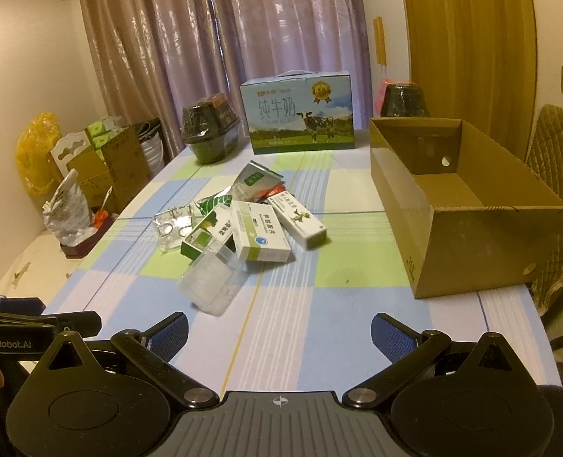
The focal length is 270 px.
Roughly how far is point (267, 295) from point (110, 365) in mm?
292

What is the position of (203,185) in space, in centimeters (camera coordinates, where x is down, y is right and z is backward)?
(-10.7, -19.0, -66.0)

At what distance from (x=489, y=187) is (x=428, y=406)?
51.6cm

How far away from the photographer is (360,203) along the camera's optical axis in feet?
1.633

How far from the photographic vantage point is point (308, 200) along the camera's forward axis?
0.528 meters

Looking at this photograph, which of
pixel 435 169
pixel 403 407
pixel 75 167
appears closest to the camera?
pixel 403 407

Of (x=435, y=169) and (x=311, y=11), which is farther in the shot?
(x=311, y=11)

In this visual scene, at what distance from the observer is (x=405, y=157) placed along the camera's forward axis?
53.3cm

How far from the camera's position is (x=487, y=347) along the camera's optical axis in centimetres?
6.4

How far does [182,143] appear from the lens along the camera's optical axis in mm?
1770

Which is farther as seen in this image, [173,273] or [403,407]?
[173,273]

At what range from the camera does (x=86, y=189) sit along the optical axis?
3.822 feet

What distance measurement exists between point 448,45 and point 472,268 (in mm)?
734

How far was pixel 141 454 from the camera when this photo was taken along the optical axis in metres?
0.033

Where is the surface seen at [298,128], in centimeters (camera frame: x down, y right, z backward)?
(-25.9, 4.3, -68.9)

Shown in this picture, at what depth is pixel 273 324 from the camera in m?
0.317

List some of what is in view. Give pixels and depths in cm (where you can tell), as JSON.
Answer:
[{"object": "green box", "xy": [206, 232], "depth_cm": 42.3}, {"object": "open brown cardboard box", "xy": [464, 218], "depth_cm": 23.4}, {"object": "clear plastic case", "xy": [210, 279]}, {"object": "milk carton", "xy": [301, 113], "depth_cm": 66.1}, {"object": "checked tablecloth", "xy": [299, 318], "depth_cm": 31.8}, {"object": "padded chair", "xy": [556, 155]}]

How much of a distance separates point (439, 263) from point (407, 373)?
25.2 cm
